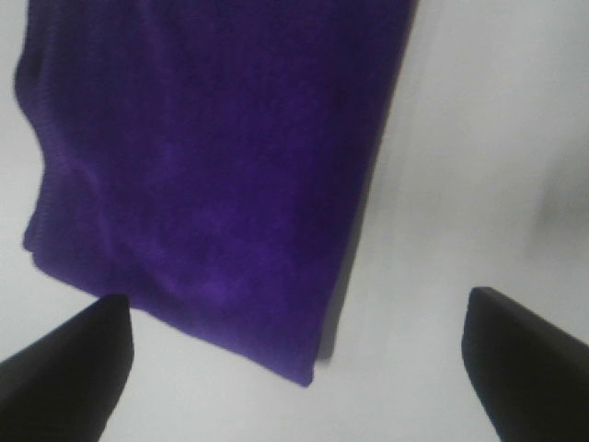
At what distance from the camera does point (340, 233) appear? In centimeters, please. Around 18.0 cm.
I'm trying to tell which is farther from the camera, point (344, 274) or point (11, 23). I think point (11, 23).
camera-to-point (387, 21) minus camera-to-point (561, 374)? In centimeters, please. By about 7.5 cm.
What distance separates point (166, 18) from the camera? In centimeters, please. Maybe 19.3 cm.
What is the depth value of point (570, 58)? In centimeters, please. Maybe 14.0 cm.
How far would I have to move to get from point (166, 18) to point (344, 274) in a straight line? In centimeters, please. They're about 12.9 cm apart.
